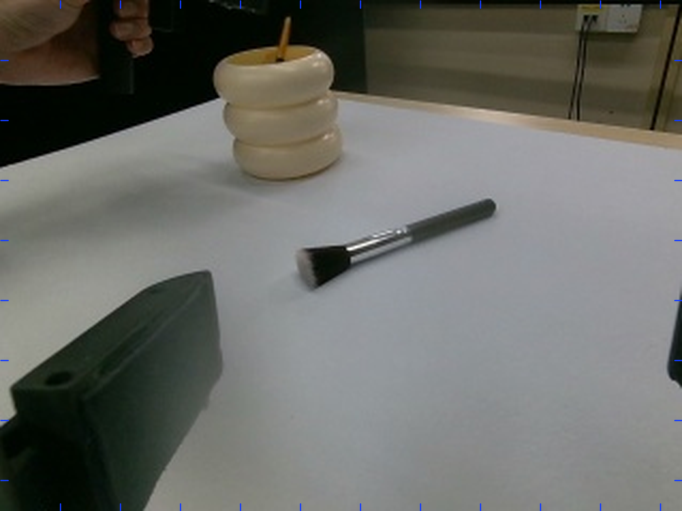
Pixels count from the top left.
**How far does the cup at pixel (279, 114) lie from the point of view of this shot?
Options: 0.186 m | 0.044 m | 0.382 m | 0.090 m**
0.382 m

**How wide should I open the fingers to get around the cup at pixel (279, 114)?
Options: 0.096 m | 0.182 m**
0.096 m

